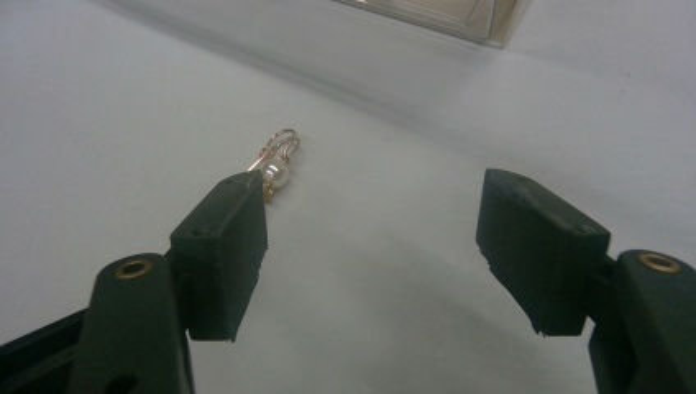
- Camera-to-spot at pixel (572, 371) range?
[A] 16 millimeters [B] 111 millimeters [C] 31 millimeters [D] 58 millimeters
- B
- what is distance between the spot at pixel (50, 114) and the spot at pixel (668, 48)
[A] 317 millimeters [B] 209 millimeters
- A
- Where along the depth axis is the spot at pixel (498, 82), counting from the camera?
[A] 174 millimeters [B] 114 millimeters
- A
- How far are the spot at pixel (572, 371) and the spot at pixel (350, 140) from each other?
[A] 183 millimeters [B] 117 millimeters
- B
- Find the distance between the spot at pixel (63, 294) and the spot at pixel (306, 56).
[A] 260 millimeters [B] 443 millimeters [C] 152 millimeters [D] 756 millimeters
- C
